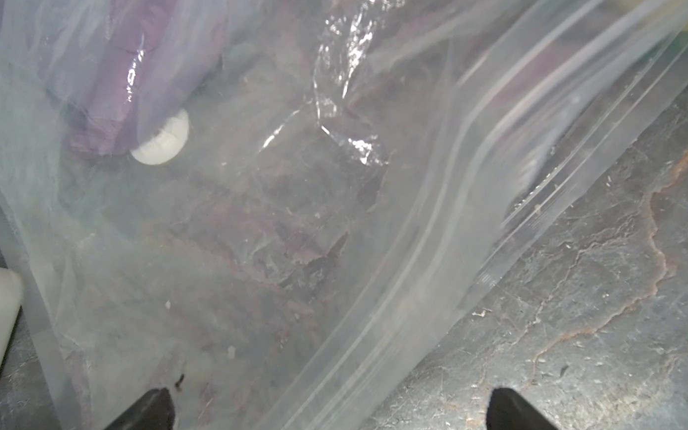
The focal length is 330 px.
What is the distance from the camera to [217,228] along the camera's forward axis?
241 mm

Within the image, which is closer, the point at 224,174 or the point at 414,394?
the point at 414,394

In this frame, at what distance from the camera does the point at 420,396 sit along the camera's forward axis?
20.5cm

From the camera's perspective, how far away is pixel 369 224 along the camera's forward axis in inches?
9.11

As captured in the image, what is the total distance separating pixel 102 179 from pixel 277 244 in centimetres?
15.9

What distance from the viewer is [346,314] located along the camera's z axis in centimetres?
21.9

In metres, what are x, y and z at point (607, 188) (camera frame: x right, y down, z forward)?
(0.166, -0.015, 0.224)

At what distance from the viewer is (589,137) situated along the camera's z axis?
23.3 cm

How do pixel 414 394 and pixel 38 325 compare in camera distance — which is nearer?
pixel 414 394

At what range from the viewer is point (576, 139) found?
0.765 ft

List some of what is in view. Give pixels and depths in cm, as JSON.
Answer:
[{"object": "round white valve", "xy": [163, 141], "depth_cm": 26.0}]

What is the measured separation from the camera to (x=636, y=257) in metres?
0.213

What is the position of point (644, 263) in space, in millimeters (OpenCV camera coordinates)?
(178, 28, 212)

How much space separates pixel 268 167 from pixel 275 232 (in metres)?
0.047

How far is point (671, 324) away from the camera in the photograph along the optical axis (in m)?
0.203

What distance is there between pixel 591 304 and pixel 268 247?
0.204 metres

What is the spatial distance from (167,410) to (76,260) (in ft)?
0.719

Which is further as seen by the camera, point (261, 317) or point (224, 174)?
point (224, 174)
